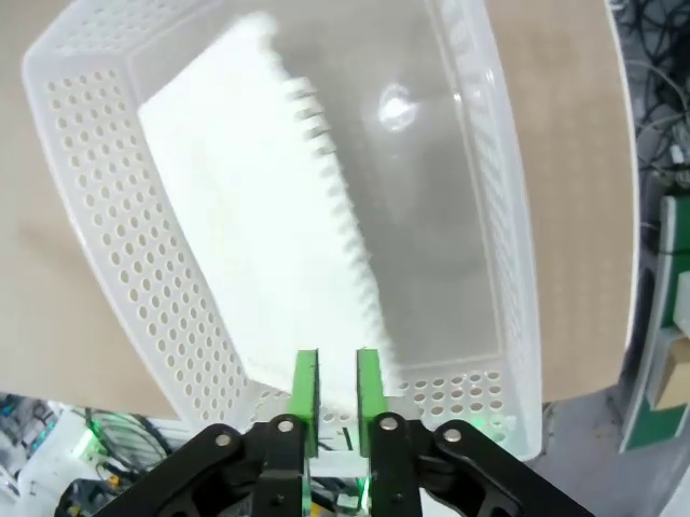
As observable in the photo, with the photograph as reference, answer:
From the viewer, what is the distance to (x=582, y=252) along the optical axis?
0.648 ft

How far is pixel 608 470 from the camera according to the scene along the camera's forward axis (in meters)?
1.464

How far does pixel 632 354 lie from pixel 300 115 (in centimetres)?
152.3

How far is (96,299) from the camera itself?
0.310 meters

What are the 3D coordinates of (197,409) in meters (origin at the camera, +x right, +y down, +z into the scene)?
(-0.097, 0.093, 0.235)

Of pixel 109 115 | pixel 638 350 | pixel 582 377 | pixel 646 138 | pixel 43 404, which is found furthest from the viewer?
pixel 43 404

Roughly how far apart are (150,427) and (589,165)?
0.790 metres

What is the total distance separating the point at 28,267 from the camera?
323 millimetres

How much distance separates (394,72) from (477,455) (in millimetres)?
171

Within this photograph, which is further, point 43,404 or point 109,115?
point 43,404

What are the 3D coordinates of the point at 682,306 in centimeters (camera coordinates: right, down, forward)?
(98.7, 10.9, 83.0)

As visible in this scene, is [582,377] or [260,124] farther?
[582,377]

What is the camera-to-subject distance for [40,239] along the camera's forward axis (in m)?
0.297

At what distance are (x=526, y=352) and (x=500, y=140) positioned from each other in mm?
88

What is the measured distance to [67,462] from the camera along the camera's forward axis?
25.65 inches

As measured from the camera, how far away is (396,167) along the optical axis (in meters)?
0.200

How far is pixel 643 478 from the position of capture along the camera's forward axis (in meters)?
1.450

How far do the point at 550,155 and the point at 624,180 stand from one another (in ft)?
0.159

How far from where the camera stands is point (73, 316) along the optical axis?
33.3cm

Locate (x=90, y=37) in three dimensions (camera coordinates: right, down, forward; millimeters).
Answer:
(-138, -126, 152)

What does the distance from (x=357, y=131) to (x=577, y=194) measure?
0.124 meters

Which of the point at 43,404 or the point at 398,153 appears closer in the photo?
the point at 398,153

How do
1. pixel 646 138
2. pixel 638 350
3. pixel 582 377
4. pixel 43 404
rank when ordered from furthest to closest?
pixel 43 404, pixel 638 350, pixel 646 138, pixel 582 377
